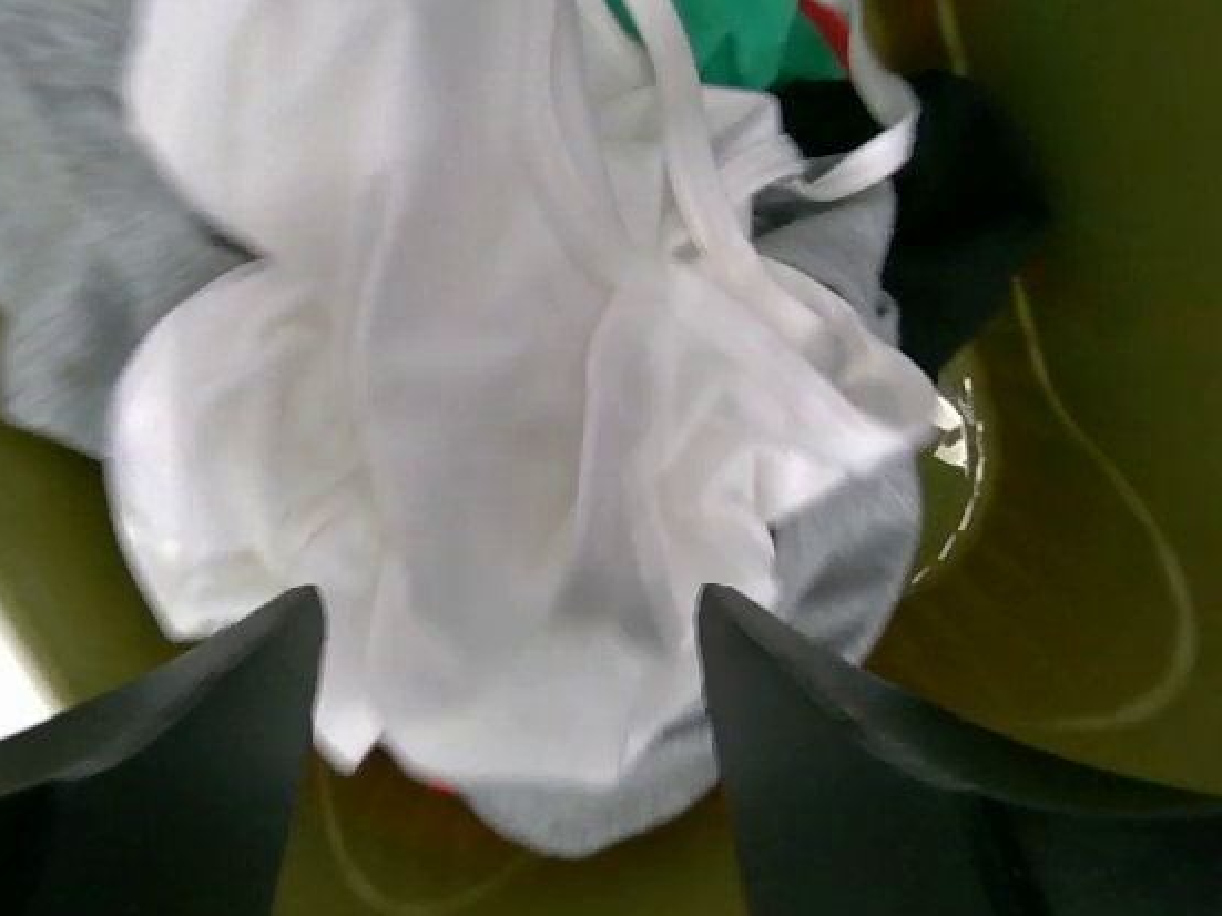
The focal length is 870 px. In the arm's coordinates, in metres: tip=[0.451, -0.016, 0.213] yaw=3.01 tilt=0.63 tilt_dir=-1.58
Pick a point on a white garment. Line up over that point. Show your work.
White garment: at (508, 404)
Going straight down, the gripper lands at: (519, 562)
Error right in the image ≈ -0.002 m
Error up in the image ≈ 0.032 m
Image right, in the arm's axes = (cos(yaw), sin(yaw)) = (cos(3.01), sin(3.01)) = (-0.991, 0.131)
Image up, in the arm's axes = (-sin(yaw), cos(yaw)) = (-0.131, -0.991)
Move = error right * image right + error up * image up = -0.002 * (-0.991, 0.131) + 0.032 * (-0.131, -0.991) = (-0.002, -0.032) m
Target = tip + move = (0.451, -0.016) + (-0.002, -0.032) = (0.449, -0.048) m
Distance to move = sqrt((-0.002)^2 + (-0.032)^2) = 0.032 m
Lined up before the move (within 0.02 m)? 0.032 >= 0.02, so no
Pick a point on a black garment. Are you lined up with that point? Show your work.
Black garment: at (972, 211)
Going straight down, the gripper lands at: (519, 562)
Error right in the image ≈ 0.110 m
Error up in the image ≈ 0.072 m
Image right, in the arm's axes = (cos(yaw), sin(yaw)) = (cos(3.01), sin(3.01)) = (-0.991, 0.131)
Image up, in the arm's axes = (-sin(yaw), cos(yaw)) = (-0.131, -0.991)
Move = error right * image right + error up * image up = 0.110 * (-0.991, 0.131) + 0.072 * (-0.131, -0.991) = (-0.118, -0.057) m
Target = tip + move = (0.451, -0.016) + (-0.118, -0.057) = (0.333, -0.073) m
Distance to move = sqrt((-0.118)^2 + (-0.057)^2) = 0.131 m
Lined up (within 0.02 m)? 0.131 >= 0.02, so no
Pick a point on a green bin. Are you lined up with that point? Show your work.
Green bin: at (1056, 622)
Going straight down, the gripper lands at: (519, 562)
Error right in the image ≈ 0.147 m
Error up in the image ≈ -0.039 m
Image right, in the arm's axes = (cos(yaw), sin(yaw)) = (cos(3.01), sin(3.01)) = (-0.991, 0.131)
Image up, in the arm's axes = (-sin(yaw), cos(yaw)) = (-0.131, -0.991)
Move = error right * image right + error up * image up = 0.147 * (-0.991, 0.131) + (-0.039) * (-0.131, -0.991) = (-0.141, 0.058) m
Target = tip + move = (0.451, -0.016) + (-0.141, 0.058) = (0.310, 0.042) m
Distance to move = sqrt((-0.141)^2 + 0.058^2) = 0.152 m
Lined up (within 0.02 m)? 0.152 >= 0.02, so no
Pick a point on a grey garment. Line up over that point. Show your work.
Grey garment: at (52, 211)
Going straight down, the gripper lands at: (519, 562)
Error right in the image ≈ -0.106 m
Error up in the image ≈ 0.071 m
Image right, in the arm's axes = (cos(yaw), sin(yaw)) = (cos(3.01), sin(3.01)) = (-0.991, 0.131)
Image up, in the arm's axes = (-sin(yaw), cos(yaw)) = (-0.131, -0.991)
Move = error right * image right + error up * image up = -0.106 * (-0.991, 0.131) + 0.071 * (-0.131, -0.991) = (0.096, -0.084) m
Target = tip + move = (0.451, -0.016) + (0.096, -0.084) = (0.547, -0.100) m
Distance to move = sqrt(0.096^2 + (-0.084)^2) = 0.128 m
Lined up before the move (within 0.02 m)? 0.128 >= 0.02, so no
